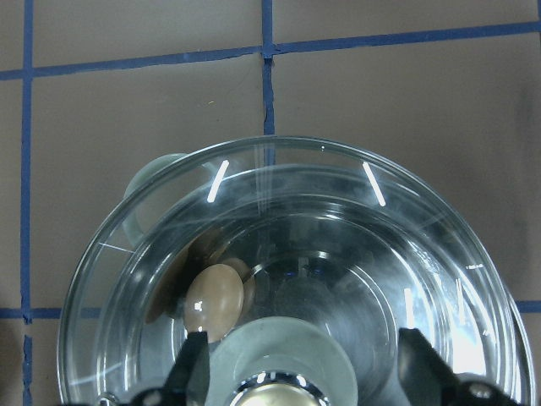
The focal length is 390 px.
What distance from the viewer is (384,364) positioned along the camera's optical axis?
0.967 feet

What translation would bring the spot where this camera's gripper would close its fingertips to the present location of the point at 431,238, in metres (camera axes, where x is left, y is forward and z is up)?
(-0.077, 0.058, 0.038)

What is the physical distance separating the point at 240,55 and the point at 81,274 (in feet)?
0.791

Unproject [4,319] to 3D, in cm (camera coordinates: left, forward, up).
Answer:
(26.0, 37.9, -11.3)

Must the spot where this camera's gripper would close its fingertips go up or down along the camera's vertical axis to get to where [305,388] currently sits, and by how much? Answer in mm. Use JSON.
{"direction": "down", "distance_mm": 23}

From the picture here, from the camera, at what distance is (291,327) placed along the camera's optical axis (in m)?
0.210

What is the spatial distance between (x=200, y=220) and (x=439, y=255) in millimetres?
140

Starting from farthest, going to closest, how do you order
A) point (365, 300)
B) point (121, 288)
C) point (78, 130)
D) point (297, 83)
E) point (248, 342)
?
point (78, 130) → point (297, 83) → point (365, 300) → point (121, 288) → point (248, 342)

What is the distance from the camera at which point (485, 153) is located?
0.334 metres

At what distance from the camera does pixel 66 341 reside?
0.215 meters

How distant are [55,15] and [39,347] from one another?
326 millimetres

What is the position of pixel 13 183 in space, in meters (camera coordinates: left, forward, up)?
(0.255, 0.386, 0.020)

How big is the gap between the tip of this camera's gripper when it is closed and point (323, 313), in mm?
148

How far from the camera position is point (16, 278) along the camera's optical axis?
0.380 meters

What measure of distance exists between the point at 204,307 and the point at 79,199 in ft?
0.609

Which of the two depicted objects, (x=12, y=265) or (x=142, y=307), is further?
(x=12, y=265)

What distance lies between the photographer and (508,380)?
202 mm

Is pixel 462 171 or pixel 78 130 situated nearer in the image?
pixel 462 171

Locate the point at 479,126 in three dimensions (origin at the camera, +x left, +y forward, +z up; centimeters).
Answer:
(-17.8, 33.6, 6.6)

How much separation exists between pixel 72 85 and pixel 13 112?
6.7cm

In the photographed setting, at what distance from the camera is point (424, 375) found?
0.122 meters

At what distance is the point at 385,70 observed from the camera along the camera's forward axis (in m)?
0.349

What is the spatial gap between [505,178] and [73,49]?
1.374 feet

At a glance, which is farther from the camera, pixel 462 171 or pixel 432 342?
pixel 462 171

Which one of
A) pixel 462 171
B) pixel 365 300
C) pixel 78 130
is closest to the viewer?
pixel 365 300

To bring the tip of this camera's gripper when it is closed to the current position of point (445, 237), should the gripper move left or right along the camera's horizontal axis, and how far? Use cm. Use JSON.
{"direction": "right", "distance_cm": 8.2}

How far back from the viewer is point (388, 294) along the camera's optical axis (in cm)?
29.0
